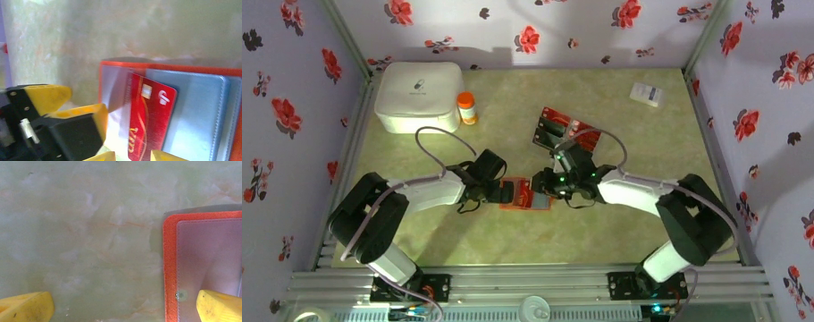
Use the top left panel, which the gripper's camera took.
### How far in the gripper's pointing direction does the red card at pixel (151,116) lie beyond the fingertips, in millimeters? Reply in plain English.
Along the gripper's pointing direction, the red card at pixel (151,116) lies ahead of the fingertips by 46 millimeters.

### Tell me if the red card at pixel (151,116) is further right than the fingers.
Yes.

